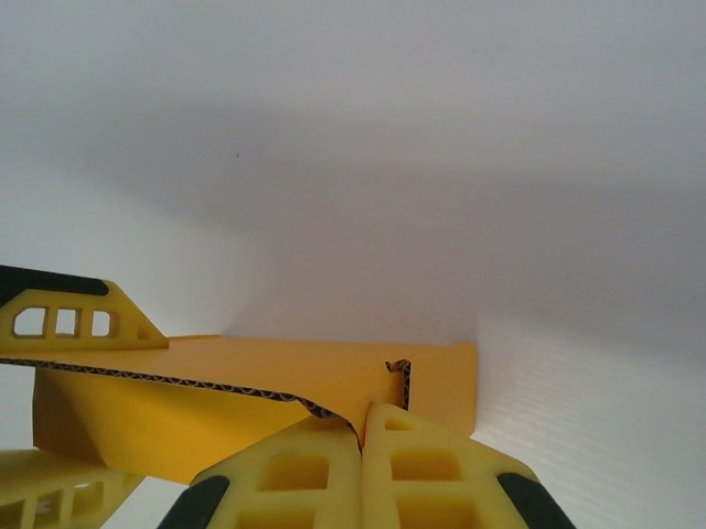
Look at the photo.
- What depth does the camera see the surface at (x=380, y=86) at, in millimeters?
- I'd estimate 249 mm.
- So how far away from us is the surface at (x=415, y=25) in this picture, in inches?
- 9.7 in from the camera.
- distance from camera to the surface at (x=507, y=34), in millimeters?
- Its depth is about 222 mm.
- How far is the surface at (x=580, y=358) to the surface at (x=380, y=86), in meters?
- 0.178 m
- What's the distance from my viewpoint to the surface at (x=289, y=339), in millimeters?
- Depth: 239 mm.
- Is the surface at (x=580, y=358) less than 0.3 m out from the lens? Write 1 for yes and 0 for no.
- 1
